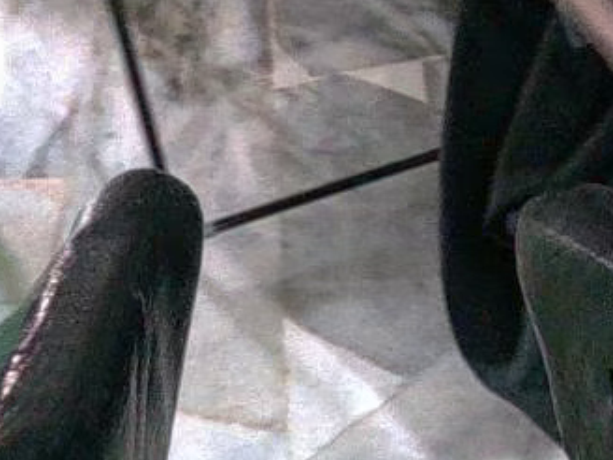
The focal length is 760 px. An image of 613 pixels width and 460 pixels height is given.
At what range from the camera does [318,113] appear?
1.137 metres

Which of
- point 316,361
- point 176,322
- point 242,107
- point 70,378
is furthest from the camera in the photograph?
point 242,107

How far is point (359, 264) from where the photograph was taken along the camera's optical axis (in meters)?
0.977

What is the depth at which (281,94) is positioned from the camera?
1157mm

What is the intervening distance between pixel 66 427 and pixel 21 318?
0.013 m

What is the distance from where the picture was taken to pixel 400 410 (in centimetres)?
87.2

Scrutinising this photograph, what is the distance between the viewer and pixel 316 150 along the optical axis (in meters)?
1.092

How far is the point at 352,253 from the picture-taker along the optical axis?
0.986 meters

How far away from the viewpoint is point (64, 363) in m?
0.062

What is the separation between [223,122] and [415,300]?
1.293 ft

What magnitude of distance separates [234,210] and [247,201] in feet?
0.075

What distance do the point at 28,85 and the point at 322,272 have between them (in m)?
0.573

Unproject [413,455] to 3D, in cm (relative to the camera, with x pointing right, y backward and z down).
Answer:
(11.7, -84.4, 24.4)

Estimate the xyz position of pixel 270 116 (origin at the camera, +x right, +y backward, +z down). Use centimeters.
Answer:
(-5.4, -112.9, -16.9)

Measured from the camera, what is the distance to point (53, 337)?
0.064m

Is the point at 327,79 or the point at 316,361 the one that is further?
the point at 327,79

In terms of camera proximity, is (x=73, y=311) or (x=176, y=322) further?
(x=176, y=322)

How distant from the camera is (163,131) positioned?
111.5cm

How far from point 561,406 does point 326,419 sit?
79.3 cm

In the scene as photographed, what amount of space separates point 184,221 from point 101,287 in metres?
0.020

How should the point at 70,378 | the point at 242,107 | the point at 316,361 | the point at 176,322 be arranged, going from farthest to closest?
the point at 242,107
the point at 316,361
the point at 176,322
the point at 70,378

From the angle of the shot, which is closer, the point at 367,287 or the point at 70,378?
the point at 70,378

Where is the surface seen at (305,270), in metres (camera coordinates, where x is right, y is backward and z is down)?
(0.000, -0.969, 0.050)
